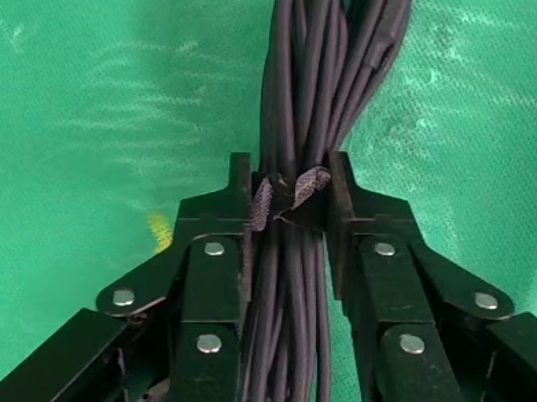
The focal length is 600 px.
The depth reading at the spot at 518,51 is 6.4 inches.
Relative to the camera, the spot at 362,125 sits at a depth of 6.7 inches.
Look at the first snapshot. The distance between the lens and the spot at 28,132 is 6.9 inches.
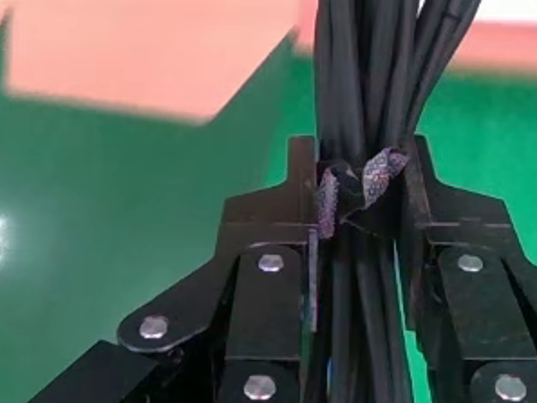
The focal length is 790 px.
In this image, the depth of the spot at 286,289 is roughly 4.5 inches.
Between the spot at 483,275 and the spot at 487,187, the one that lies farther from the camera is the spot at 487,187.
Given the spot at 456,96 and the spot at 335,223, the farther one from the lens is the spot at 456,96.
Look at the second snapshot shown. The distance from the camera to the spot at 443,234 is 5.2 inches.
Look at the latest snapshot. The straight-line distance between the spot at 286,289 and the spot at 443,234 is 1.3 inches.
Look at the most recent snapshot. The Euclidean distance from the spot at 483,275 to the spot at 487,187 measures 8.3 inches.
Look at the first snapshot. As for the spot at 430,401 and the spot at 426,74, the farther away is the spot at 426,74.
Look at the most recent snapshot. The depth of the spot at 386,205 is 6.1 inches.
